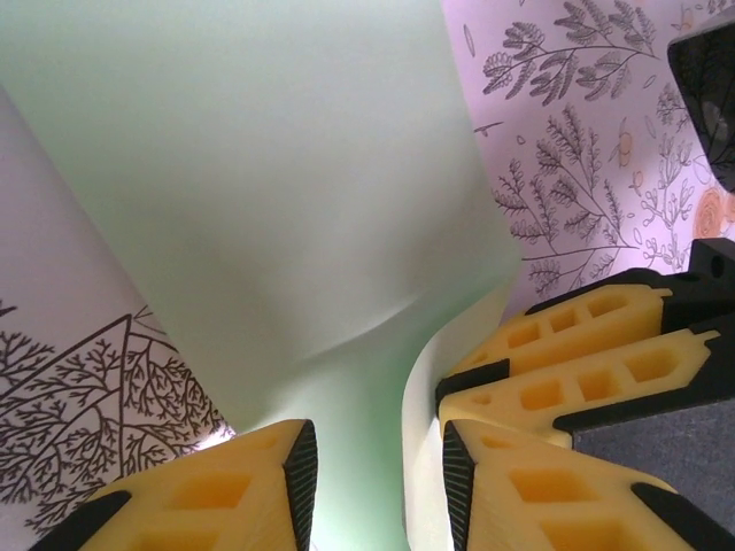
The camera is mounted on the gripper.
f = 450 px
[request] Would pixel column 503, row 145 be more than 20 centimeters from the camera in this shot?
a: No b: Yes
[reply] a: No
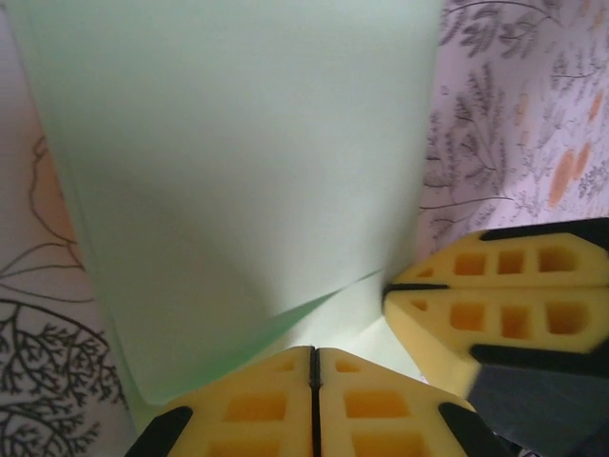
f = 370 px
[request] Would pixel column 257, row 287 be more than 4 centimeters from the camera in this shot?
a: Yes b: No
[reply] a: Yes
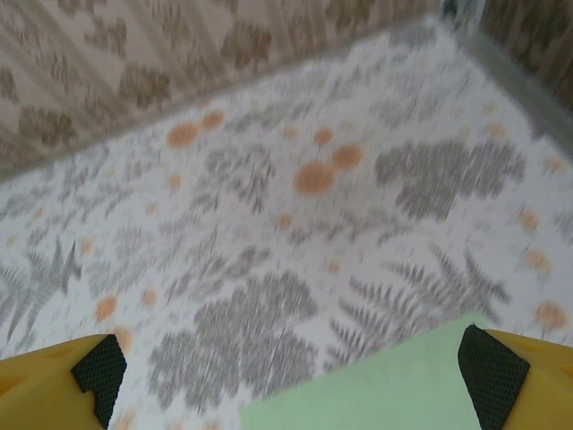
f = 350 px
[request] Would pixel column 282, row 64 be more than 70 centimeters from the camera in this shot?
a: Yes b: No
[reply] b: No
